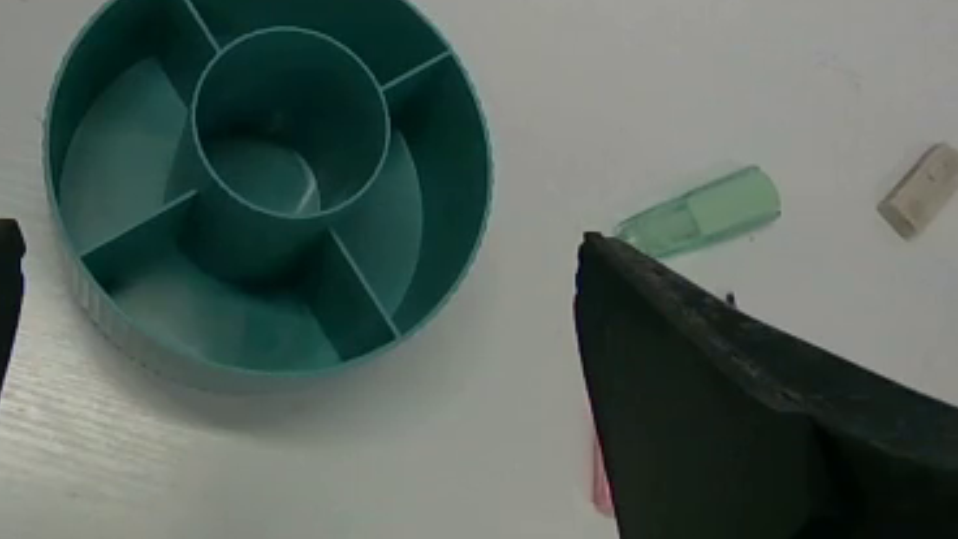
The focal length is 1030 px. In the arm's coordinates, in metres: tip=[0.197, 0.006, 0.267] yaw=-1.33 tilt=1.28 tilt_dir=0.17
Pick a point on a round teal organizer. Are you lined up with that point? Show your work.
Round teal organizer: pixel (266, 139)
Going straight down, the gripper lands at: (150, 436)
Gap right in the picture ≈ 0.037 m
Gap up in the picture ≈ 0.116 m
Picture right, in the arm's axes = (cos(yaw), sin(yaw)) = (cos(-1.33), sin(-1.33)) = (0.238, -0.971)
Picture up, in the arm's axes = (-sin(yaw), cos(yaw)) = (0.971, 0.238)
Move = gap right × picture right + gap up × picture up = 0.037 × (0.238, -0.971) + 0.116 × (0.971, 0.238) = (0.121, -0.008) m
New position = tip + move = (0.197, 0.006) + (0.121, -0.008) = (0.318, -0.002) m
Length of the move = √(0.121² + (-0.008)²) = 0.121 m
Lined up (within 0.02 m)? 0.121 ≥ 0.02, so no
